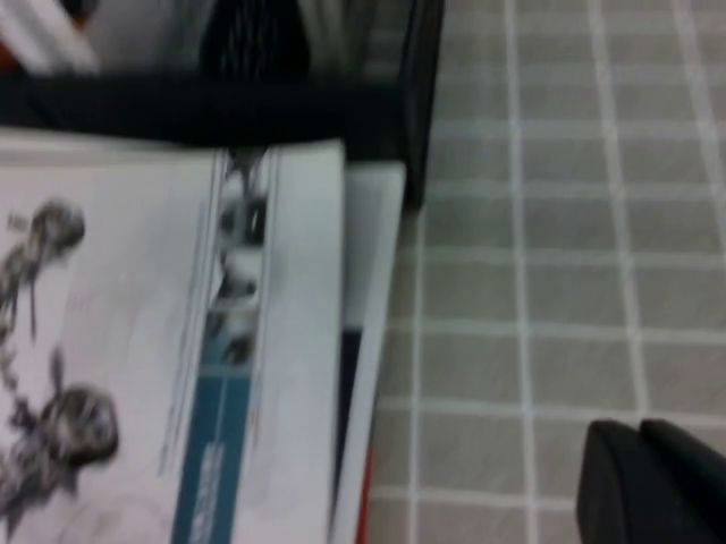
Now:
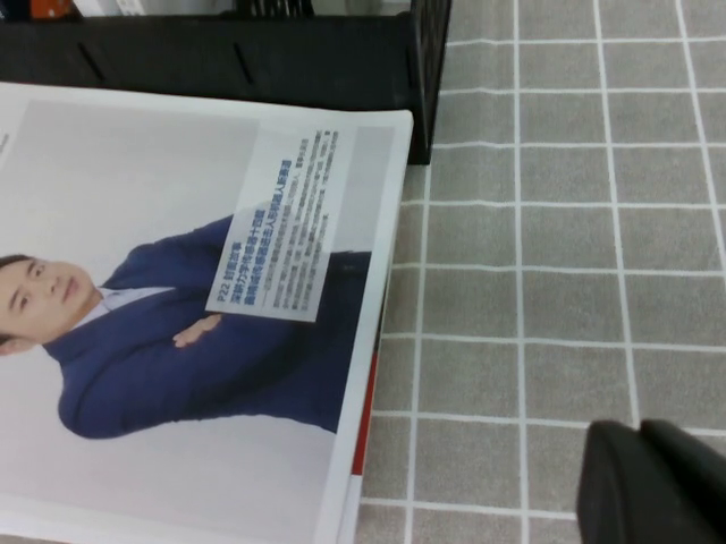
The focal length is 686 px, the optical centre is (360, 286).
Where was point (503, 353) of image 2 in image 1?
[505, 430]
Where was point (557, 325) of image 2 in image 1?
[564, 399]
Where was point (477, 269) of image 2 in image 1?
[476, 331]
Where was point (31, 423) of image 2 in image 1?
out of view
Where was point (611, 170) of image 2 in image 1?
[624, 216]
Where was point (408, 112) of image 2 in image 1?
[403, 161]
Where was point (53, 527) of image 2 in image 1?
out of view
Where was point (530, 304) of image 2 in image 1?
[535, 373]
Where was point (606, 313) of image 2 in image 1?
[617, 385]
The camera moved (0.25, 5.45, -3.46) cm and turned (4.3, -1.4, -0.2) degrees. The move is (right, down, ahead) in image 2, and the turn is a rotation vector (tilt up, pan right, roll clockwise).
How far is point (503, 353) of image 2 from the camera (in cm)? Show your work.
In image 1: (505, 430)
Lens distortion: small
Without the rotation = (505, 430) rotated by (-4.3, 1.4, 0.2) degrees = (525, 486)
Shift in y = 486 − 353 = 133 px
Pixels from centre = 486 − 286 = 200 px
Depth = (focal length × move down − pixels from centre × move ahead) ÷ shift = (686 × 5.45 − 200 × (-3.46)) ÷ 133 = (3738.7 − (-692)) ÷ 133 = 4430.7 ÷ 133 = 33.3 cm
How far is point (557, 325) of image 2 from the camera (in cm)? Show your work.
In image 1: (564, 399)
Lens distortion: small
Without the rotation = (564, 399) rotated by (-4.3, 1.4, 0.2) degrees = (585, 454)
Shift in y = 454 − 325 = 129 px
Pixels from centre = 454 − 286 = 168 px
Depth = (focal length × move down − pixels from centre × move ahead) ÷ shift = (686 × 5.45 − 168 × (-3.46)) ÷ 129 = (3738.7 − (-581.28)) ÷ 129 = 4319.98 ÷ 129 = 33.5 cm
